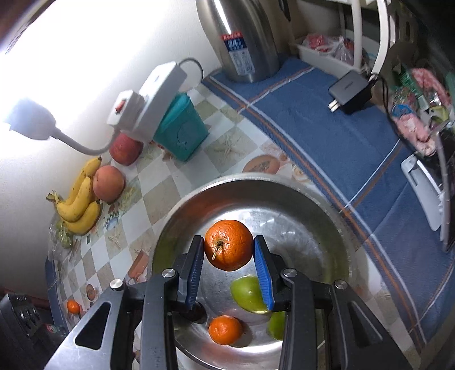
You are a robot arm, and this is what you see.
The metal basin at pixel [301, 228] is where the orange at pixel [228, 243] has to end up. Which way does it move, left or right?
right
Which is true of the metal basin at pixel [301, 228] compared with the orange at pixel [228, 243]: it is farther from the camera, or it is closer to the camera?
farther
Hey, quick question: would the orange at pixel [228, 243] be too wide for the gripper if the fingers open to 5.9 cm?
No
